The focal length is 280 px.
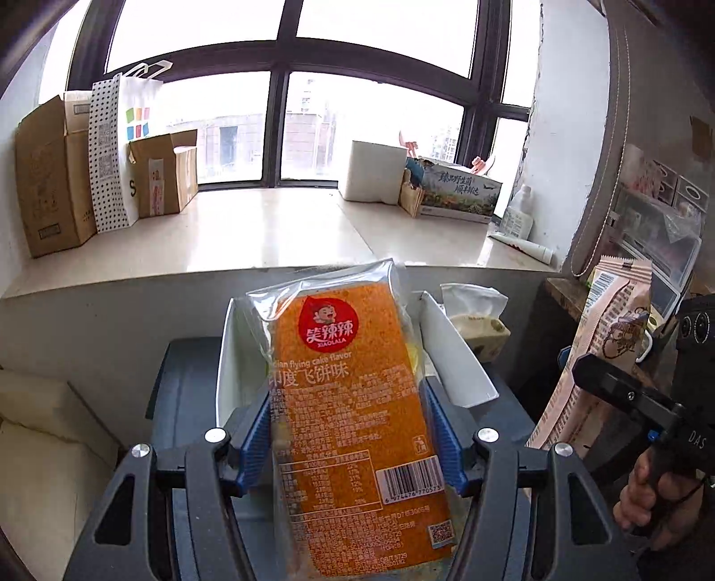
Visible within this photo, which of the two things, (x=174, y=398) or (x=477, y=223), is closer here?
(x=174, y=398)

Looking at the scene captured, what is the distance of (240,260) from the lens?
0.40 m

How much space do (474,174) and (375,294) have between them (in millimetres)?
776

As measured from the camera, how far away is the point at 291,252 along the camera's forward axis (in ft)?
1.46

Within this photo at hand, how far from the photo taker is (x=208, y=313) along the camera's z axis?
1.347 ft

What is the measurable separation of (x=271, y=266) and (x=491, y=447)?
386mm

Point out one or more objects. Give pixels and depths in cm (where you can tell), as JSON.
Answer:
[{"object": "spotted paper bag", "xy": [107, 152]}, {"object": "white bin", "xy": [456, 353], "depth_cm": 34.5}, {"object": "orange snack packet", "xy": [353, 411], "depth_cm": 9.7}, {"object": "white box", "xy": [376, 172], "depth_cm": 69.9}, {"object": "window sill", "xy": [277, 232]}, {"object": "printed carton", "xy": [460, 192], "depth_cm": 72.1}]

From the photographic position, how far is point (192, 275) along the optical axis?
14.37 inches

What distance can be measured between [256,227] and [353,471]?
52.4 cm

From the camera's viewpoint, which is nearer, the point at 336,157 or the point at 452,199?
the point at 452,199

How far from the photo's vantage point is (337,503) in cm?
8.1

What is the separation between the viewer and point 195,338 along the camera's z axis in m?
0.43

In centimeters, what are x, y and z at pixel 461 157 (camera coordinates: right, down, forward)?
(42.7, -59.8, 90.2)

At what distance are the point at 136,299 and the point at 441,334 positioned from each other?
0.49 m

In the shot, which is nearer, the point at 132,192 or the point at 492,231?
the point at 132,192

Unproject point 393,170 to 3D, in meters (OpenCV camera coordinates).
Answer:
(0.117, -0.395, 0.705)

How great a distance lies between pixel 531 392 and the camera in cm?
98.2

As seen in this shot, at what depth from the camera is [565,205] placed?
1.795ft
